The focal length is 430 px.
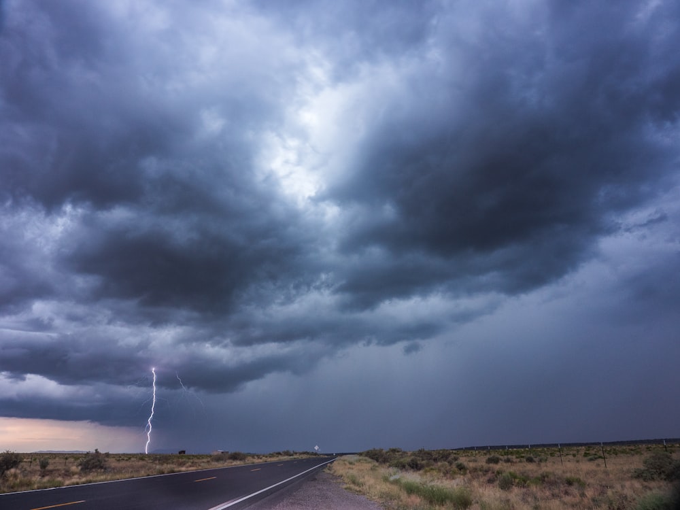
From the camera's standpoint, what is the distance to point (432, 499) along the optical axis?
52.5ft

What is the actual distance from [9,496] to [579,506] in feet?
69.3

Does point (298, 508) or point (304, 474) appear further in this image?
point (304, 474)

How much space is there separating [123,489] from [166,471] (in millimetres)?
17030

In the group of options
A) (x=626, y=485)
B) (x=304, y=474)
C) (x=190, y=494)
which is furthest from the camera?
(x=304, y=474)

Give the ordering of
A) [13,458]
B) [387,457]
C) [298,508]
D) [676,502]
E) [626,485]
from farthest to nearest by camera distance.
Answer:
[387,457], [13,458], [626,485], [298,508], [676,502]

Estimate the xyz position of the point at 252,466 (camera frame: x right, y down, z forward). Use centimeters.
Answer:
(-953, 2303, 4694)

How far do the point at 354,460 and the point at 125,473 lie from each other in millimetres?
48020

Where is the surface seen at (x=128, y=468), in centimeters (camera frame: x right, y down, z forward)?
(-1805, 1828, 3678)

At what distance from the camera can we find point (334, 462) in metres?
65.4

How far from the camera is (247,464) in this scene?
5353cm

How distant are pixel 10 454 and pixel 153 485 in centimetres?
1201

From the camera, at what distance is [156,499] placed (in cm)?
1467

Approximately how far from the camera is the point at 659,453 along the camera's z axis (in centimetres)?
2439

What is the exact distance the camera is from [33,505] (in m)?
13.2

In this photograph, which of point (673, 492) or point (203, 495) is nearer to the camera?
point (673, 492)

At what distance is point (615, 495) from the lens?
52.4 feet

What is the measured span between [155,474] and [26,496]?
51.2 ft

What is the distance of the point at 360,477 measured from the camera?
1124 inches

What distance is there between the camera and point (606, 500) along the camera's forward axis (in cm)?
1534

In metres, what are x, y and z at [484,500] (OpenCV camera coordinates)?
(5.15, 8.73, 15.32)

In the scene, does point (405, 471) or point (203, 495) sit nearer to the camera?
point (203, 495)

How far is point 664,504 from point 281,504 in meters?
11.4
